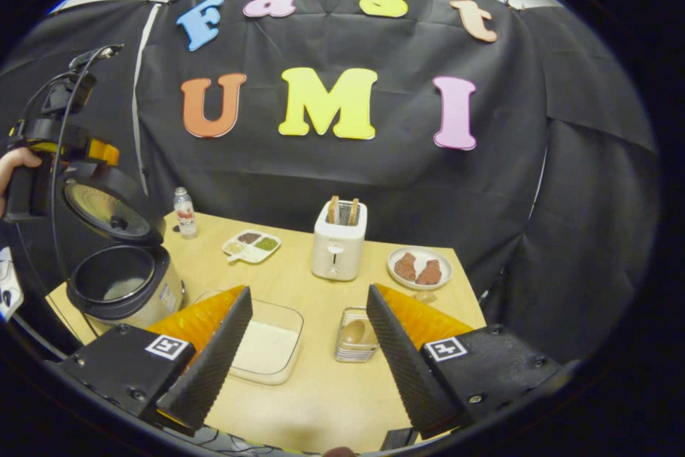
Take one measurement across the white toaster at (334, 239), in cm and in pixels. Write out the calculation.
Physical size ≈ 12.0 cm
Opposite edges: (314, 236), (362, 244)
Apparent size = √((362 − 314)² + (244 − 236)²) = 49 px
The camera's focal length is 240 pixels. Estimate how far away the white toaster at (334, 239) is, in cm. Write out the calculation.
Distance from the camera = focal length × physical size / apparent size = 240 × 12.0 / 49 = 58.8 cm
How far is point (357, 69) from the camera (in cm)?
74.9
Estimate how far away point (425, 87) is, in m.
0.700
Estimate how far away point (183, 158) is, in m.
0.953
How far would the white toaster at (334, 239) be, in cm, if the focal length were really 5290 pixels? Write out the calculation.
Distance from the camera = focal length × physical size / apparent size = 5290 × 12.0 / 49 = 1295.5 cm
